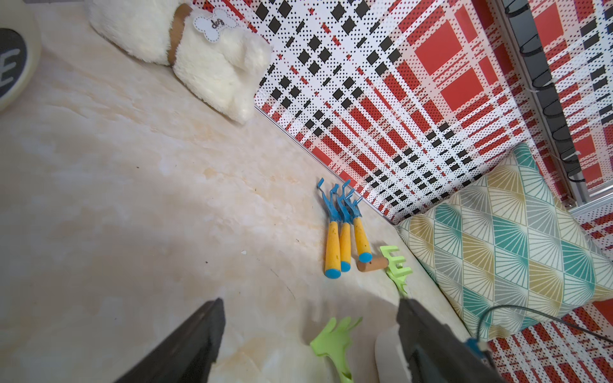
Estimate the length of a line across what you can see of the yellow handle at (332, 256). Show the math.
Actual size ≈ 10.1 cm
Edge pixels: (332, 221), (332, 278)
Apparent size = 278 − 221 = 57 px
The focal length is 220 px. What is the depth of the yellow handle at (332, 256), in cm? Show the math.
Distance from the camera = focal length × actual size / apparent size = 220 × 10.1 / 57 = 39.0 cm
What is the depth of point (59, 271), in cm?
15.0
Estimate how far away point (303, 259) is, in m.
0.328
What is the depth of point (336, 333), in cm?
27.6
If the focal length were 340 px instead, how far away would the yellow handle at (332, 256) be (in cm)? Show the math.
Distance from the camera = focal length × actual size / apparent size = 340 × 10.1 / 57 = 60.2 cm
